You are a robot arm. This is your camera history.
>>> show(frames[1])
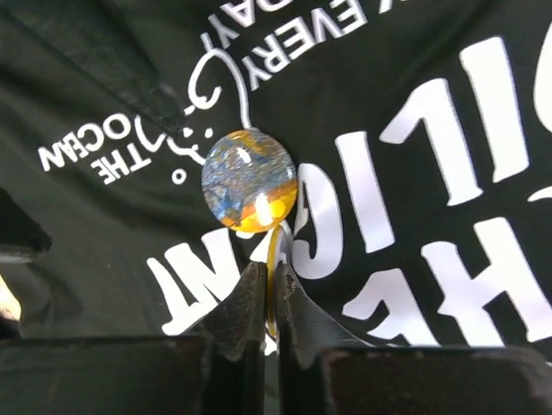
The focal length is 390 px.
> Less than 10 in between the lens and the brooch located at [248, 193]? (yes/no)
Yes.
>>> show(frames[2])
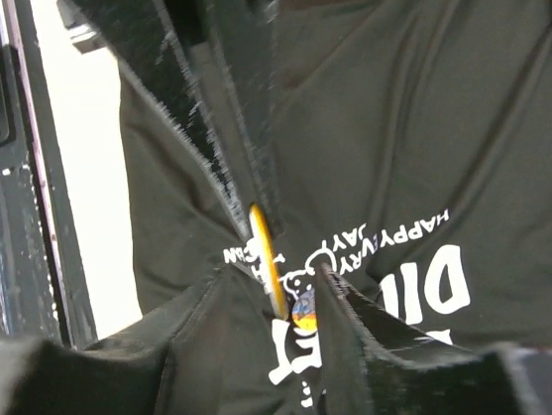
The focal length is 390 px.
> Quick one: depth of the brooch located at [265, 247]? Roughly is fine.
5 in or so.
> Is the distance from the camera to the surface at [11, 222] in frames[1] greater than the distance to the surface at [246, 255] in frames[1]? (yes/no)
No.
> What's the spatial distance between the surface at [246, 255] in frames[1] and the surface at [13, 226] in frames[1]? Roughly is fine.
Roughly 4 in.
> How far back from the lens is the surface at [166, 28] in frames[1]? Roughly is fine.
The surface at [166, 28] in frames[1] sits about 6 in away.
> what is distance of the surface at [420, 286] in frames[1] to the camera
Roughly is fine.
Somewhere near 6 in.
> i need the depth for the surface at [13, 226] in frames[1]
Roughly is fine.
Looks like 4 in.
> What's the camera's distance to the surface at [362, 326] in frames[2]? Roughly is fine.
I'd estimate 3 in.
